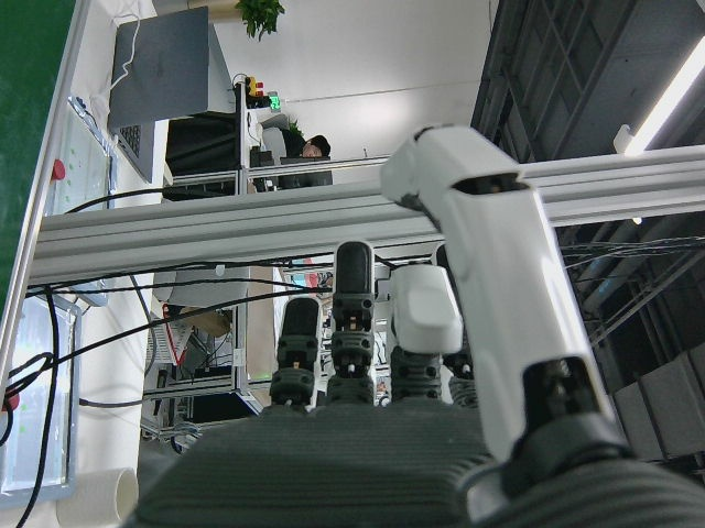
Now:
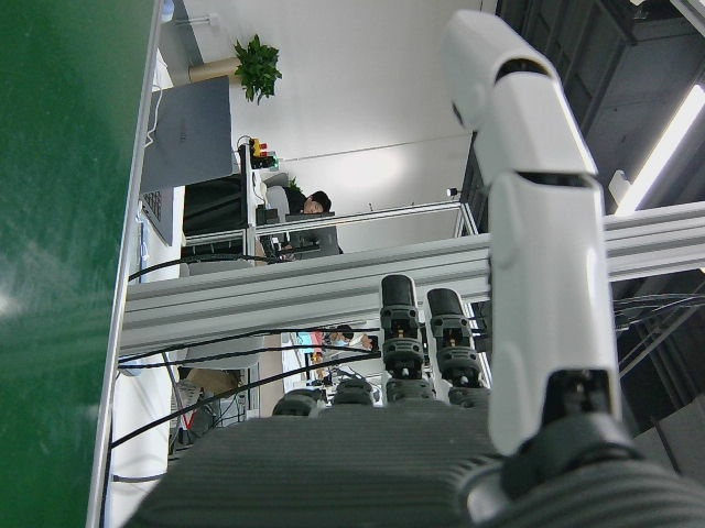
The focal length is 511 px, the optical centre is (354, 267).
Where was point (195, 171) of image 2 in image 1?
[172, 105]
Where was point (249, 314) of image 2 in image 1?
[183, 244]
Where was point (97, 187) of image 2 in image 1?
[5, 109]
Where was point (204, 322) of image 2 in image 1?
[139, 251]
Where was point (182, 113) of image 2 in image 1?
[159, 45]
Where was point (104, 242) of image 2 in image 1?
[12, 164]
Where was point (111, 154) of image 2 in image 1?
[26, 77]
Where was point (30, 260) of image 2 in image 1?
out of view
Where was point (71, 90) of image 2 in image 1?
out of view
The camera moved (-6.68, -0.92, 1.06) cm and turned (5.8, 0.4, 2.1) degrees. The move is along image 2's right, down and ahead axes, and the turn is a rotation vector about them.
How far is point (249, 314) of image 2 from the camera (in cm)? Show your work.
Match in image 1: (183, 244)
Lens distortion: small
Corrected for the turn = (183, 244) rotated by (-5.8, -0.4, -2.1) degrees = (179, 302)
Disparity in x = 179 − 249 = -70 px
Pixels from centre = 179 − 354 = -175 px
Depth = (focal length × move right − pixels from centre × move ahead) ÷ disparity = (511 × (-6.68) − (-175) × 1.06) ÷ (-70) = (-3413.48 − (-185.5)) ÷ (-70) = -3227.98 ÷ (-70) = 46.1 cm
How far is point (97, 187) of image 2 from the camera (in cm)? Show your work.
Match in image 1: (5, 109)
Lens distortion: small
Corrected for the turn = (5, 109) rotated by (-5.8, -0.4, -2.1) degrees = (4, 176)
Disparity in x = 4 − 97 = -93 px
Pixels from centre = 4 − 354 = -350 px
Depth = (focal length × move right − pixels from centre × move ahead) ÷ disparity = (511 × (-6.68) − (-350) × 1.06) ÷ (-93) = (-3413.48 − (-371)) ÷ (-93) = -3042.48 ÷ (-93) = 32.7 cm
